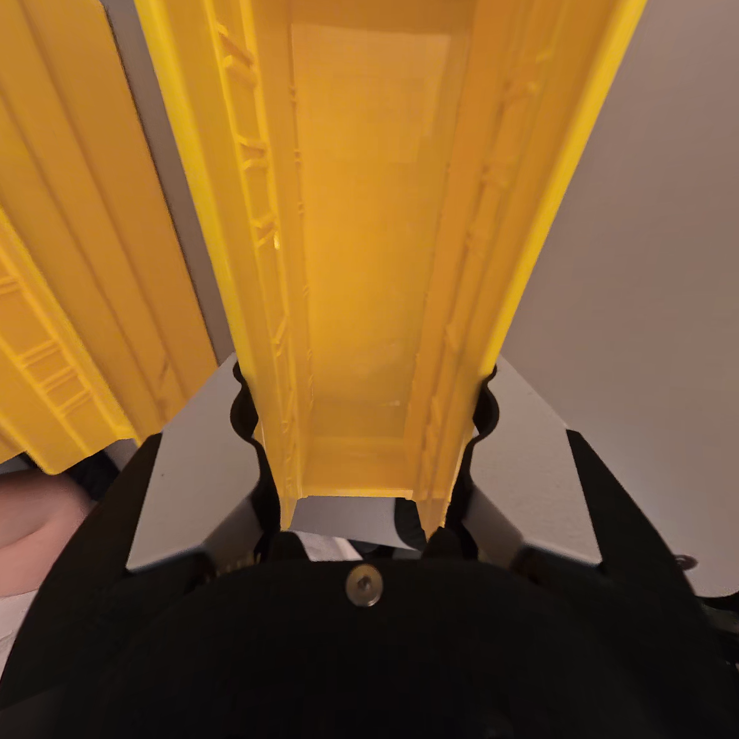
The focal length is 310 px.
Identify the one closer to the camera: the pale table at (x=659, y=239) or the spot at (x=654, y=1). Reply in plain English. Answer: Between the spot at (x=654, y=1) and the pale table at (x=659, y=239), the nearer to the camera turns out to be the spot at (x=654, y=1).
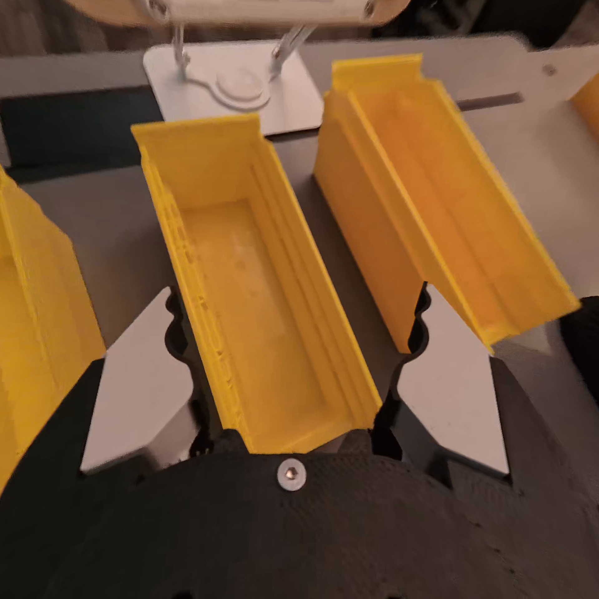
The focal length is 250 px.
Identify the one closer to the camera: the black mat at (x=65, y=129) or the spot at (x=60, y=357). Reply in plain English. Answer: Between the spot at (x=60, y=357) and the black mat at (x=65, y=129), the nearer to the camera turns out to be the spot at (x=60, y=357).
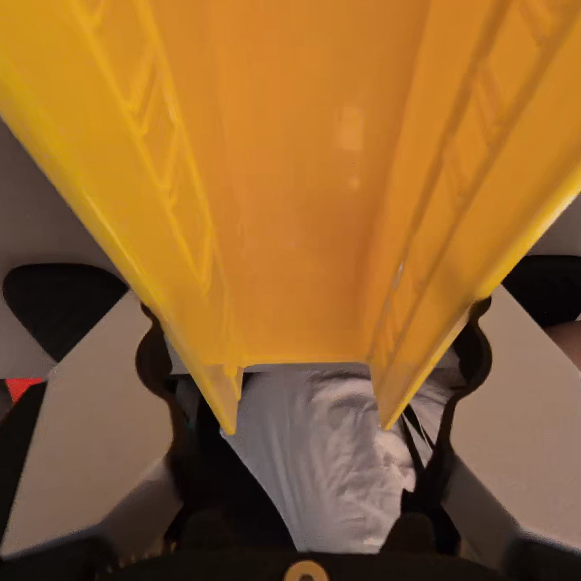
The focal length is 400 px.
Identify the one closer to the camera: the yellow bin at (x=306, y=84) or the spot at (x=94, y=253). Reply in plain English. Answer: Between the spot at (x=94, y=253) and the yellow bin at (x=306, y=84), the nearer to the camera turns out to be the yellow bin at (x=306, y=84).
